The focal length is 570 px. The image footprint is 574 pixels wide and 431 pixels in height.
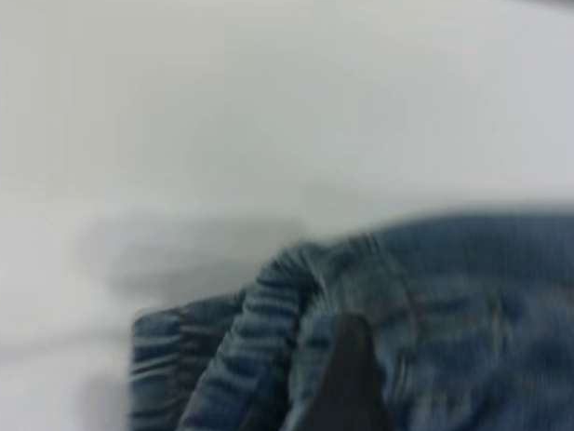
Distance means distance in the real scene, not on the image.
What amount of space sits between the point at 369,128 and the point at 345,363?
0.142m

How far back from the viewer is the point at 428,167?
0.229 m

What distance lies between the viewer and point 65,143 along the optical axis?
197 millimetres

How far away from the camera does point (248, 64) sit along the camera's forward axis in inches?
8.78

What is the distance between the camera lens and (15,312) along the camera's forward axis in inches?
6.95

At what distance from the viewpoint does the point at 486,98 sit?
0.246 meters

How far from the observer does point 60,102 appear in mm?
201

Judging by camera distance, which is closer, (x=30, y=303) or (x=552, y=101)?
(x=30, y=303)

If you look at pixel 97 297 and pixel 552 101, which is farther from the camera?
pixel 552 101

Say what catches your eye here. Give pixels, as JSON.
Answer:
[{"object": "waistband", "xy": [256, 311]}]

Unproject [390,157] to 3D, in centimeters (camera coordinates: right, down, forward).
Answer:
(4.1, -2.3, 22.6)

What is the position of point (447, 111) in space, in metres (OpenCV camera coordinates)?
(0.067, -0.043, 0.239)

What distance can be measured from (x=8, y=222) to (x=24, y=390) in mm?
53

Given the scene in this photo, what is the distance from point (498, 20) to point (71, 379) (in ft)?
0.751

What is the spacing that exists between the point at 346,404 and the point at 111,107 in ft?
0.498

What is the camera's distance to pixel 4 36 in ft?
0.667

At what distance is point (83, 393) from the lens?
0.174m
